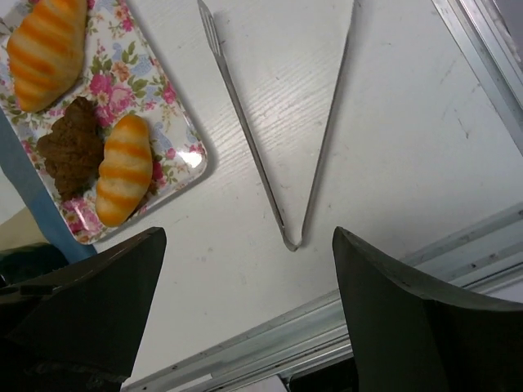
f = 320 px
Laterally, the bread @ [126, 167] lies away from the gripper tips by 14.2 centimeters left.
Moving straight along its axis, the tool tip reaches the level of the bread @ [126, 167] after 16.4 centimeters.
